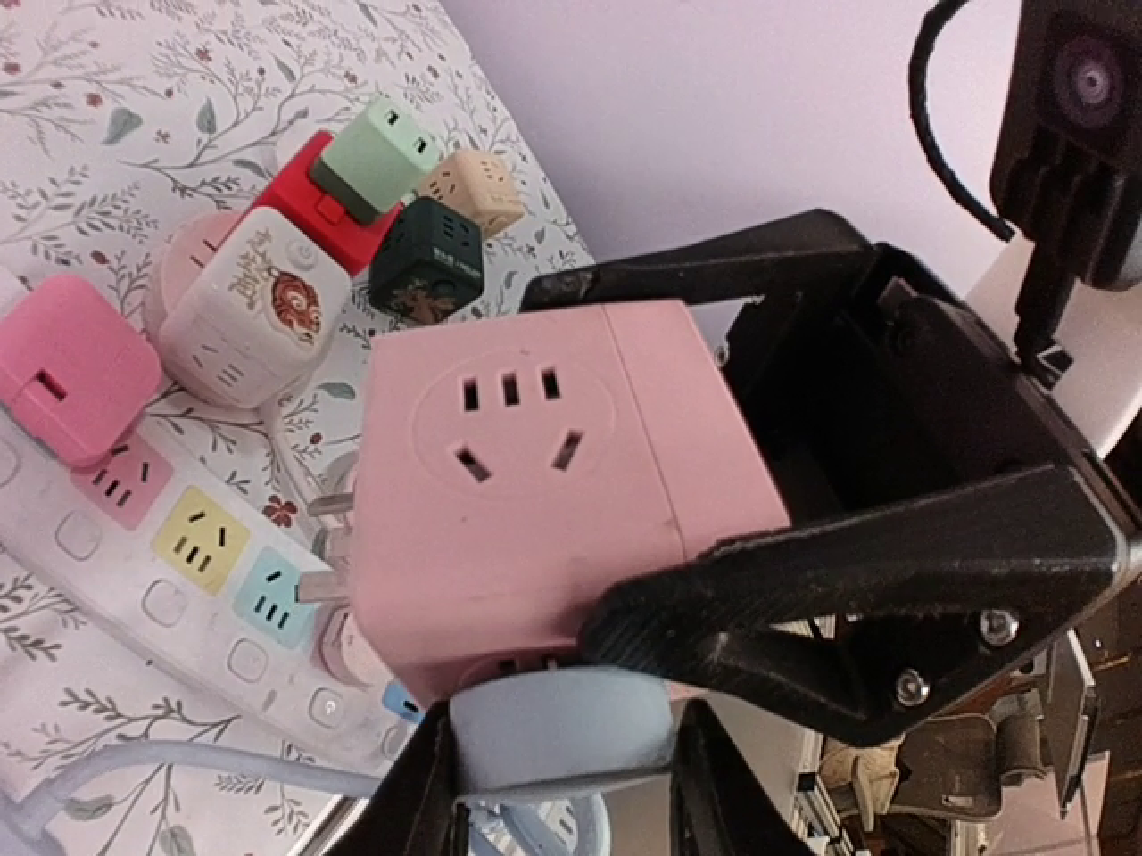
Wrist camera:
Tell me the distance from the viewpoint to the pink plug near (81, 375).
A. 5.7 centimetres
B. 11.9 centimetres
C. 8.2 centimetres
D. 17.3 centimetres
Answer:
D
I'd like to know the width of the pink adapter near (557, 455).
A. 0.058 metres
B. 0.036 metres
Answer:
A
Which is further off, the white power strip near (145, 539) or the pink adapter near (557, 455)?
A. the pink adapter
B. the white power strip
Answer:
B
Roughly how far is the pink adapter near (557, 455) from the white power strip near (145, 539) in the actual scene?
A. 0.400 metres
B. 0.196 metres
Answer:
B
